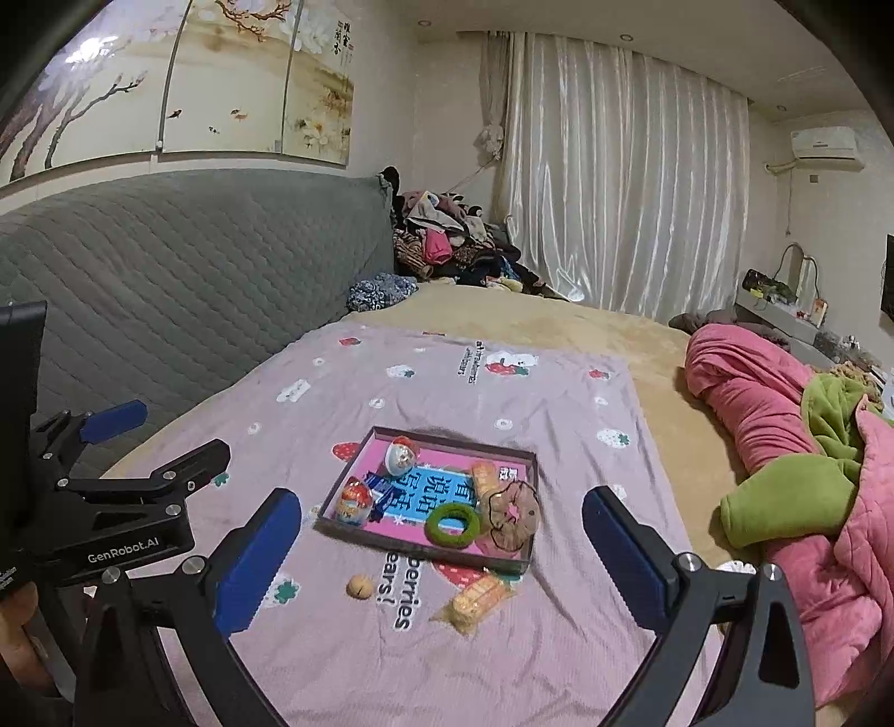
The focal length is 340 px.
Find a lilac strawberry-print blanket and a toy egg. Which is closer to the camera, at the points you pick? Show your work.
Lilac strawberry-print blanket: pixel (557, 652), depth ≈ 29.7 cm
Toy egg: pixel (402, 453), depth ≈ 55.6 cm
Depths: 29.7 < 55.6
Closer to the camera: lilac strawberry-print blanket
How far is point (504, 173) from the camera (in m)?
2.268
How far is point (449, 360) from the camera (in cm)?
93.8
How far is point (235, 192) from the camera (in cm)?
75.4
